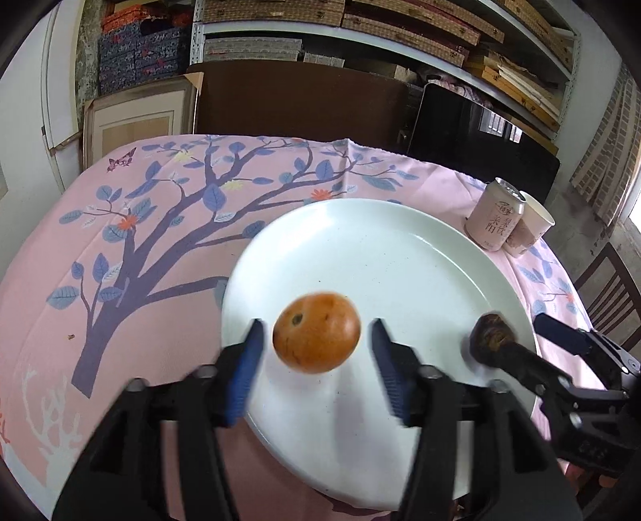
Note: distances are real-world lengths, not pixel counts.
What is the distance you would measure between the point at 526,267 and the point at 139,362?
45.8 centimetres

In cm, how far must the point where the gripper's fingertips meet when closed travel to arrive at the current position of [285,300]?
4.6

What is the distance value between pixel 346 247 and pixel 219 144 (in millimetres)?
286

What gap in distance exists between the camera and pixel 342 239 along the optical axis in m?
0.219

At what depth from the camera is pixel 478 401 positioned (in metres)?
0.060

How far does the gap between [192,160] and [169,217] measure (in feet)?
0.441

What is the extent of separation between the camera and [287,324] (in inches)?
3.94

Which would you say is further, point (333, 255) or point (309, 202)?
point (309, 202)

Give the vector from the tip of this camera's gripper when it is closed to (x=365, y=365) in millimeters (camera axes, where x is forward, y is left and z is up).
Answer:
(19, -32, -32)

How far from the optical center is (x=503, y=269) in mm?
259

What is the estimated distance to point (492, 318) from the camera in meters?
0.161

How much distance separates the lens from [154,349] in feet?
0.438

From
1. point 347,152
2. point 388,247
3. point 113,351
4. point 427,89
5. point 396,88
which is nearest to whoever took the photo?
point 113,351

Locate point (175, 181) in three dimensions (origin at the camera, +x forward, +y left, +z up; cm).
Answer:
(26.1, 17.8, 10.4)

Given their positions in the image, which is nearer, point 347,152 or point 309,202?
point 309,202

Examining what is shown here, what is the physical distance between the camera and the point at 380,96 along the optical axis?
0.778 meters

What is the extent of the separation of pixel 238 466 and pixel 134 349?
0.341 feet

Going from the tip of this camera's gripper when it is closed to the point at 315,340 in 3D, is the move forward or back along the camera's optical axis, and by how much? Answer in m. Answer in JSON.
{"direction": "back", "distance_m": 0.037}

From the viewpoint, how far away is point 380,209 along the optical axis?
0.236 metres

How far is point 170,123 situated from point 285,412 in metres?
1.041

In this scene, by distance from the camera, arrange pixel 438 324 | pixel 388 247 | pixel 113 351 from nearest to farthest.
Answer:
pixel 113 351 < pixel 438 324 < pixel 388 247

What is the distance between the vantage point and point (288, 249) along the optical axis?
18.7 cm

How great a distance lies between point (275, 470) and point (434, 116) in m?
1.055

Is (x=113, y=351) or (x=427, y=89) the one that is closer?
(x=113, y=351)

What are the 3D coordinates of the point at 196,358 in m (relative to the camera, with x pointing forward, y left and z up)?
(0.137, 0.078, -0.061)

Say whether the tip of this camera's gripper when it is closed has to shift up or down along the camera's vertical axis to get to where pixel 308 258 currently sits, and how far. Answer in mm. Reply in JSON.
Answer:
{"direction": "up", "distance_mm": 39}

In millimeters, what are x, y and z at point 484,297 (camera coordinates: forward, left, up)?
(200, -165, -33)
